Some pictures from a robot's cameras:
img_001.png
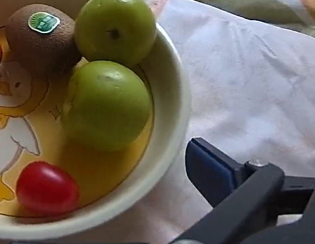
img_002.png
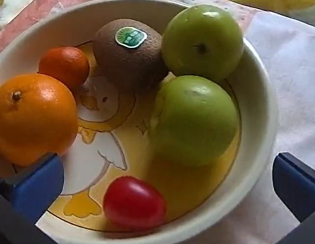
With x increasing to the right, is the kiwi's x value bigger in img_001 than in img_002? No
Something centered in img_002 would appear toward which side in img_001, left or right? Left
